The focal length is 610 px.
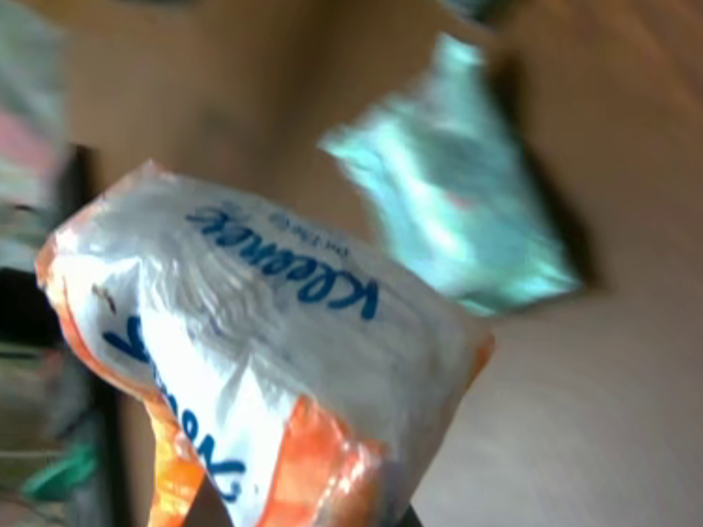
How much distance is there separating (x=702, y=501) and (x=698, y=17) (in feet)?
0.554

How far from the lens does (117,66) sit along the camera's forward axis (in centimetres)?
62.1

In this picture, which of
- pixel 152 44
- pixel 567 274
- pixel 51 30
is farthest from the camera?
pixel 51 30

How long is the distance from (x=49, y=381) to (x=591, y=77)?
455 mm

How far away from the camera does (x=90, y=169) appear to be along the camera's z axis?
604mm

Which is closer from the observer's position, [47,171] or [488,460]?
[488,460]

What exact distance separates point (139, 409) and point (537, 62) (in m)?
0.341

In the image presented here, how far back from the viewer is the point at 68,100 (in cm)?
71.1

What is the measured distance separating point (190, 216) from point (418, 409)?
45 millimetres

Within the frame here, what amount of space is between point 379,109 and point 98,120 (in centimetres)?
41.1

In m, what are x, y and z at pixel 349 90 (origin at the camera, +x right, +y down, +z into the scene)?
(-0.002, -0.101, 0.358)

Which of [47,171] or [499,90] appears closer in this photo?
[499,90]

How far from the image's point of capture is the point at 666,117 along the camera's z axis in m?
0.236

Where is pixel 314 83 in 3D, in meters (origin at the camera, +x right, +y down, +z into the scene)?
(-0.025, -0.114, 0.384)

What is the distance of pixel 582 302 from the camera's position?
0.786ft

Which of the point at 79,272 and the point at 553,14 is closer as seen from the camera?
the point at 79,272

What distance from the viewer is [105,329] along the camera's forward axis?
0.293ft

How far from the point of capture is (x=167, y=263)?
85mm

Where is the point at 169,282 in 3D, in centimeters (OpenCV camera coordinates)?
(-2.6, 0.3, 8.3)

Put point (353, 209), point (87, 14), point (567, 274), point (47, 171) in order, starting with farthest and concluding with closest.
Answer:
1. point (47, 171)
2. point (87, 14)
3. point (353, 209)
4. point (567, 274)

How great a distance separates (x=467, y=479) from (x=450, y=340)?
0.191 metres

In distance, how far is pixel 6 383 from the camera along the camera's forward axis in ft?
5.043

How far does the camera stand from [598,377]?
22.9cm
